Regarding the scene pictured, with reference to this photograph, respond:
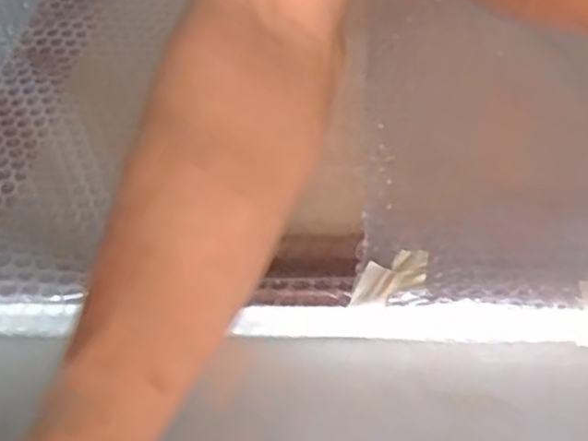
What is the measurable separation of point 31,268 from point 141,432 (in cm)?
16.7

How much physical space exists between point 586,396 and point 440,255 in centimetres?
10.5

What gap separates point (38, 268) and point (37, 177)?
0.077 meters

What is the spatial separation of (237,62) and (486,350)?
0.205 meters

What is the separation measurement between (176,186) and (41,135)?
0.758 ft

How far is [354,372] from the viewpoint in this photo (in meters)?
0.366

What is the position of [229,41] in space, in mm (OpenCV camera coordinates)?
(-26, -75, 275)

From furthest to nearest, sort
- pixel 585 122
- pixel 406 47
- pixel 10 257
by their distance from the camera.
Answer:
pixel 406 47 → pixel 585 122 → pixel 10 257

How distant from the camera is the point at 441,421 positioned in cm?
34.5

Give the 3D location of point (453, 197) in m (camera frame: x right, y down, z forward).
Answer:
(0.095, -0.014, 0.389)

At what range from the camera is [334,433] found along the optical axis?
351 mm

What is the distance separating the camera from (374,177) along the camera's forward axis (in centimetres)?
40.9

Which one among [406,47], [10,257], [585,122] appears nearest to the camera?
[10,257]

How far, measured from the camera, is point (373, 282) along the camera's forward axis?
355 millimetres

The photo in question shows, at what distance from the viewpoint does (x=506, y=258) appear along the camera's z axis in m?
0.355

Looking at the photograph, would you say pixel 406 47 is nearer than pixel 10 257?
No

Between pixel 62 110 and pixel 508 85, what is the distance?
310 mm

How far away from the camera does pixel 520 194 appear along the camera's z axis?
0.388 metres

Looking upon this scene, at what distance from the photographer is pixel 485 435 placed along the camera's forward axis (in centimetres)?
33.9

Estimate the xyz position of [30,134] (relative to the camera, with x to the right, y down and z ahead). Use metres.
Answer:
(-0.175, -0.058, 0.454)

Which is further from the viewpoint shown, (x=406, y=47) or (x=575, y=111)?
(x=406, y=47)

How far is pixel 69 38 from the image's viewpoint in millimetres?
518
